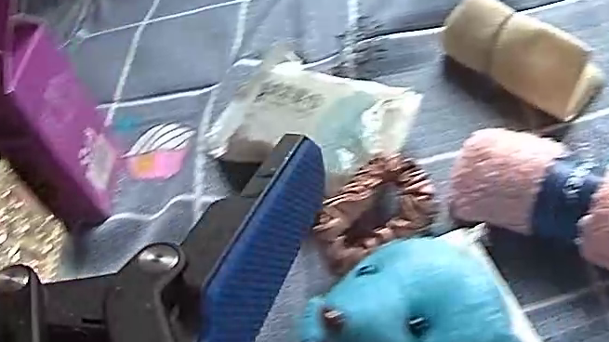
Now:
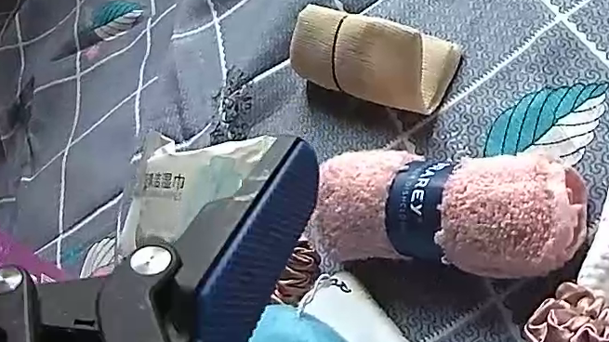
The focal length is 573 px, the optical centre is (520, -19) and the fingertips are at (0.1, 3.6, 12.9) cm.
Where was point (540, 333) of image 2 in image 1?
out of view
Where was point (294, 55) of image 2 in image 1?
[449, 28]
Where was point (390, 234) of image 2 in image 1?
[536, 207]
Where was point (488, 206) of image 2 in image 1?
out of view
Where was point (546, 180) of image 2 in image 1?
out of view
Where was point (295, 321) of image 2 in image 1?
[462, 256]
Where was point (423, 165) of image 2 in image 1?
[575, 160]
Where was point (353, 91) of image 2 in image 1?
[501, 79]
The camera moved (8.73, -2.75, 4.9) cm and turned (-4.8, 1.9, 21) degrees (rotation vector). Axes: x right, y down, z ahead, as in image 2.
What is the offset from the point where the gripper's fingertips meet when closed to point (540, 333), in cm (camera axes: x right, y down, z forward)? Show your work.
In image 1: out of view, so can't triangulate
Estimated depth ≈ 16.3 cm
Right of the camera ≈ 0.7 cm
Down from the camera ≈ 11.6 cm
Offset = (right, down, depth) − fingertips = (0.7, 11.6, 16.3) − (0.1, 3.6, 12.9) = (0.6, 8.0, 3.4) cm
Between the fingers? no
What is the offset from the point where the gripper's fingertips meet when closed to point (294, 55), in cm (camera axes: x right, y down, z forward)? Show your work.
In image 1: (449, 28)
Lens distortion: too large to triangulate
Estimated depth ≈ 32.8 cm
Right of the camera ≈ -13.8 cm
Down from the camera ≈ 4.5 cm
Offset = (right, down, depth) − fingertips = (-13.8, 4.5, 32.8) − (0.1, 3.6, 12.9) = (-13.9, 0.9, 19.9) cm
Between the fingers? no
